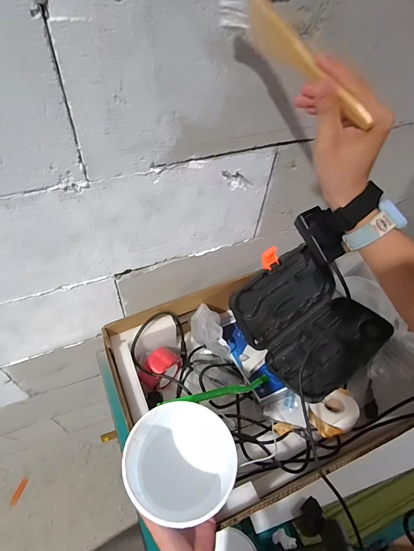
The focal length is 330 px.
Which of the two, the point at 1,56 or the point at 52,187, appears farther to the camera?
the point at 52,187

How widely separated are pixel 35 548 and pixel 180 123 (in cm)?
132.0

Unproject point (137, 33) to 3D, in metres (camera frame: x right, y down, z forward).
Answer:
(-0.075, -0.251, 0.380)

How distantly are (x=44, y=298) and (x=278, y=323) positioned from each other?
18.51 inches

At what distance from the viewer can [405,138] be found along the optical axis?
76.4 centimetres

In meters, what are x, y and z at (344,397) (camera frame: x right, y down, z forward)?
(0.281, 0.253, 0.651)

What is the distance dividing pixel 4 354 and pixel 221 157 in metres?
0.570

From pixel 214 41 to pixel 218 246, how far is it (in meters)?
0.339

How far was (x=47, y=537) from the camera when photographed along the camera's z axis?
0.974 m

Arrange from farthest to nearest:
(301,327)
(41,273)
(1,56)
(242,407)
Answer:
(301,327) → (242,407) → (41,273) → (1,56)

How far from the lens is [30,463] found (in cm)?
105.7

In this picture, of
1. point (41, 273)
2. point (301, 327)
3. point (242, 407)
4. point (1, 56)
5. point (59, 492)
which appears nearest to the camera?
point (1, 56)

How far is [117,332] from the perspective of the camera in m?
0.611

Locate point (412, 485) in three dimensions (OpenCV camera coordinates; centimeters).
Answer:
(41.5, 43.0, 62.5)

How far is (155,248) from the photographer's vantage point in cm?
61.1

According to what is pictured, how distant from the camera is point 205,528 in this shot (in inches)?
14.96

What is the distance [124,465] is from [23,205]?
361 mm

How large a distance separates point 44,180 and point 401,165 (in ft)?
2.492

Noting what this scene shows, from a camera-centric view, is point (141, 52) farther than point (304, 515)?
No

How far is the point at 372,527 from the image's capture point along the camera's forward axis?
584 millimetres

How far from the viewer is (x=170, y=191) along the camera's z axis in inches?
21.03

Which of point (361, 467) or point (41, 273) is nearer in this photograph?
point (41, 273)

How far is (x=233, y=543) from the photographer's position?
0.543m
